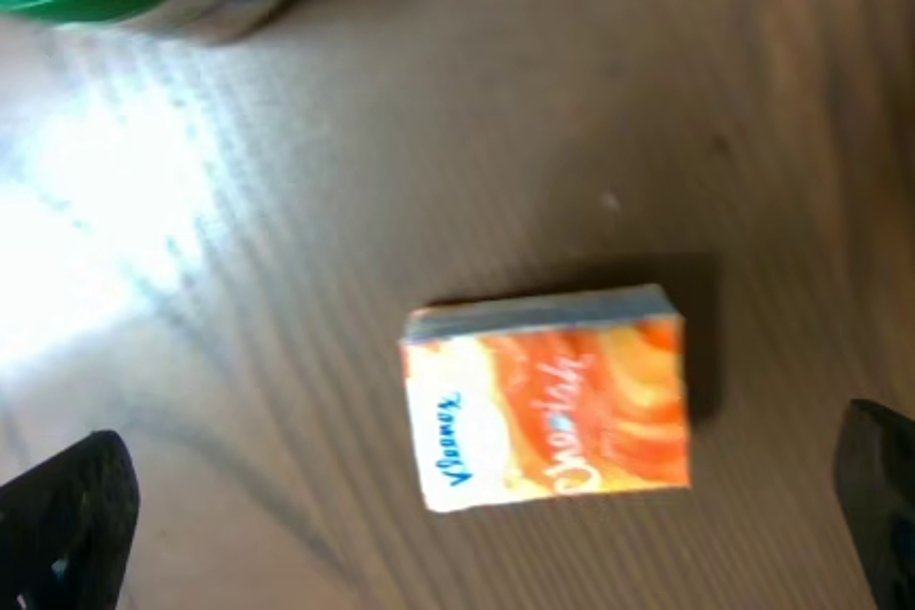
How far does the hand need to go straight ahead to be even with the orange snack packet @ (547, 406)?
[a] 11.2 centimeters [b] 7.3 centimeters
b
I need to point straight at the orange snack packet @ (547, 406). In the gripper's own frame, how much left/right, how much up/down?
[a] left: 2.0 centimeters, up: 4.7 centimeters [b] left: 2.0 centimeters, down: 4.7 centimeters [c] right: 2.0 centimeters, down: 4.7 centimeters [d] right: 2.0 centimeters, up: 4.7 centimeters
c
